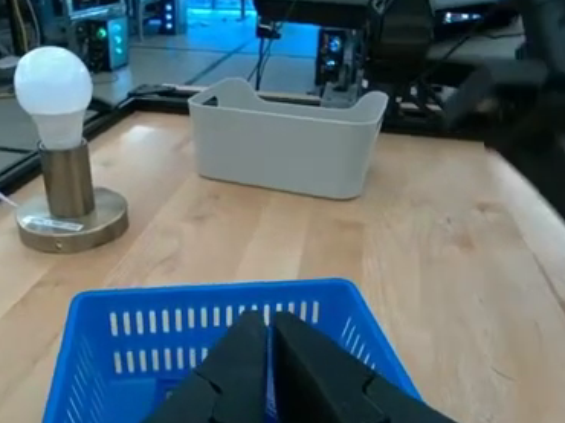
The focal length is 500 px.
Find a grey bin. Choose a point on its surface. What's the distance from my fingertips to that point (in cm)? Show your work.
Where the fingertips would meet: pixel (265, 328), depth ≈ 11.0 cm
Grey bin: pixel (278, 145), depth ≈ 49.2 cm
Forward = object depth - fingertip depth = 49.2 - 11.0 = 38.2 cm
Right of the fingertips ≈ 4.9 cm
Down from the fingertips ≈ -11.4 cm
Total distance = √(forward² + right² + down²) = √(38.2² + 4.9² + (-11.4)²) = 40.2 cm
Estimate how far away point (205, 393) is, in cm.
6.8
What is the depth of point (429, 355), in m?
0.31
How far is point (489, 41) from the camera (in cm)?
95.3
